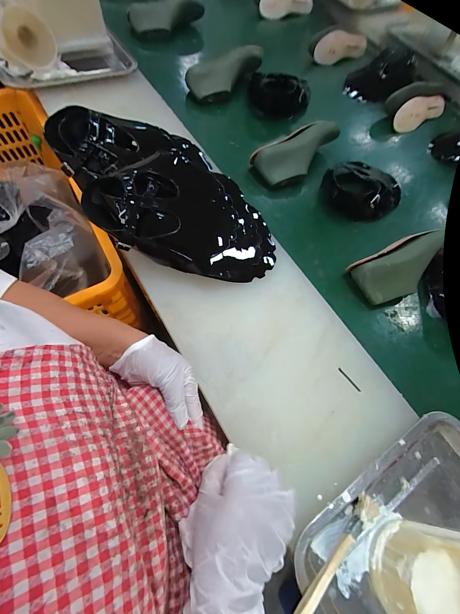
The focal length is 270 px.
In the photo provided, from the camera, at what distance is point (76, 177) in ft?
1.41

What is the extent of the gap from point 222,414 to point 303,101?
2.664 feet

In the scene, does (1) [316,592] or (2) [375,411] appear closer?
(1) [316,592]

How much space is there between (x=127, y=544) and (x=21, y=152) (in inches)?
37.06

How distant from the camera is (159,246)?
1.298ft

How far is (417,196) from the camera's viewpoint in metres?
0.68

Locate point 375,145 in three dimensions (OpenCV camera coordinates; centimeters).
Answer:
(41.9, -46.2, 76.1)

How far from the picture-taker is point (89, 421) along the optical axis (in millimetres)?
197

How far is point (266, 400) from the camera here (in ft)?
1.20

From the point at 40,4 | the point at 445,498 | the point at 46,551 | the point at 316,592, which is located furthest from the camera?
the point at 40,4

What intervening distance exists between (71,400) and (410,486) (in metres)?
0.41

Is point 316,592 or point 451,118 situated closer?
point 316,592

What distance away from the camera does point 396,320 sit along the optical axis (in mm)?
501

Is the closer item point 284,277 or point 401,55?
point 284,277

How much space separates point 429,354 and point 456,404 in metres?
0.09

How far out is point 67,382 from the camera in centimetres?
20.2

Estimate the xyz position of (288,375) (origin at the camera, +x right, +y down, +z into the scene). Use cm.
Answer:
(8.4, 9.9, 38.2)

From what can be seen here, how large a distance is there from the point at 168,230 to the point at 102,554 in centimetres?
34.4

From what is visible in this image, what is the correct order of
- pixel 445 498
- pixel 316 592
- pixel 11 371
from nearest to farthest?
1. pixel 11 371
2. pixel 316 592
3. pixel 445 498

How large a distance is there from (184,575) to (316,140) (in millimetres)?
773

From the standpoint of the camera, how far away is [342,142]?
27.81 inches

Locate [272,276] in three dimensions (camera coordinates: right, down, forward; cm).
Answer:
(7.3, -5.2, 45.1)

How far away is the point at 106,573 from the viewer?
0.515 feet
